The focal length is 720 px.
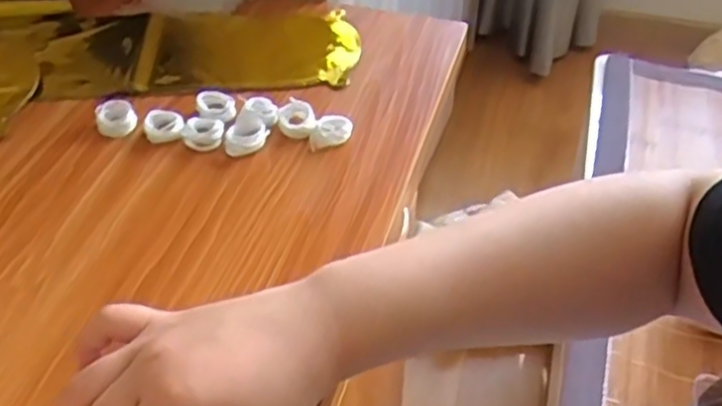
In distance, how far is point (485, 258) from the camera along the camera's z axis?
15.19 inches

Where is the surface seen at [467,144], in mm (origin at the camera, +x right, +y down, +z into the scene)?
(254, -141, 1714)

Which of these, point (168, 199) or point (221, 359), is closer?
point (221, 359)

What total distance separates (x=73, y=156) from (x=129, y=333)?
0.212m

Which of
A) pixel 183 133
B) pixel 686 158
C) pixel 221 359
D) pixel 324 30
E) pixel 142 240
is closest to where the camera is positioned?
pixel 221 359

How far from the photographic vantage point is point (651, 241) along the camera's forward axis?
1.305ft

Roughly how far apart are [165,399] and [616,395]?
0.603 m

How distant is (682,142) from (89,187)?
86.4 cm

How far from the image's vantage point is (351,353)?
35.2 centimetres

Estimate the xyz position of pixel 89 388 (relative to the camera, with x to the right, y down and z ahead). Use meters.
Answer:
(-0.121, 0.083, 0.321)

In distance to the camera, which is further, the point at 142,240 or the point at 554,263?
the point at 142,240

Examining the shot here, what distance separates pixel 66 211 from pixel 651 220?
35.8 cm

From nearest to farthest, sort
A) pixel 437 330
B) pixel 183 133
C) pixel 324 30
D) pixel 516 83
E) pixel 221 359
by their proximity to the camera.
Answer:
pixel 221 359 → pixel 437 330 → pixel 183 133 → pixel 324 30 → pixel 516 83

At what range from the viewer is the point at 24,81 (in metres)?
0.578

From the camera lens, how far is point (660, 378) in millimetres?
781

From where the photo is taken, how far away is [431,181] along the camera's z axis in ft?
5.810

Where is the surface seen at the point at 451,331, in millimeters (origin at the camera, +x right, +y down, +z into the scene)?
(48, 68, 381)

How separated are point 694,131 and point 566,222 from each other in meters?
0.758

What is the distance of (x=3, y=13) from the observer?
0.647m

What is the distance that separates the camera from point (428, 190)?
5.843ft

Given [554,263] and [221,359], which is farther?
[554,263]

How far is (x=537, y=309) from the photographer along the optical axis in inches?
15.85

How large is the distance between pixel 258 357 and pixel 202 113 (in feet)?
0.887
